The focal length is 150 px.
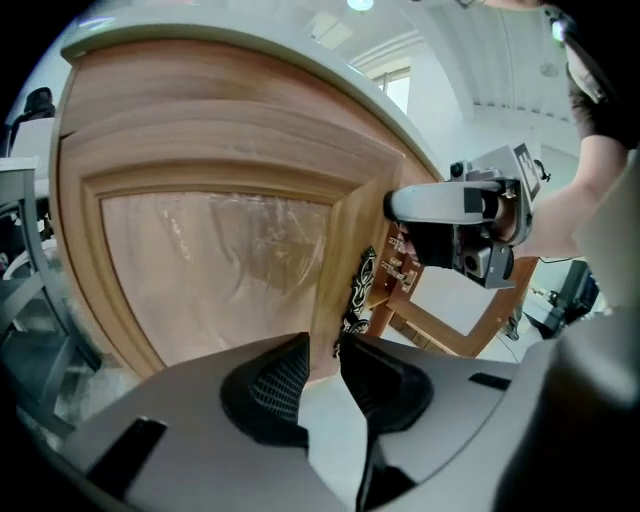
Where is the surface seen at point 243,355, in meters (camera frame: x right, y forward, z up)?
(-0.041, 0.067, -0.051)

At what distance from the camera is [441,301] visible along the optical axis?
296 millimetres

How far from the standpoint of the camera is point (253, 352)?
0.071 metres

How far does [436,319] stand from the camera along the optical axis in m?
0.305

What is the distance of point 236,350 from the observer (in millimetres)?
70

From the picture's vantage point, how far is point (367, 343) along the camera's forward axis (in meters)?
0.080

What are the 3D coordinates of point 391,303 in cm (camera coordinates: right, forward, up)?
(19.9, 39.7, -12.6)

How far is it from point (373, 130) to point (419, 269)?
313 millimetres

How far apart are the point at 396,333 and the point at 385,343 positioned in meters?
0.918

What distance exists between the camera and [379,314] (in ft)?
1.492

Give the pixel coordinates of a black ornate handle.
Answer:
(359,293)

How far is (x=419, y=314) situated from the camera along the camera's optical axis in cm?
33.8

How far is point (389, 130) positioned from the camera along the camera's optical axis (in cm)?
15.1

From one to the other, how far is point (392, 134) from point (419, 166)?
4.09 inches
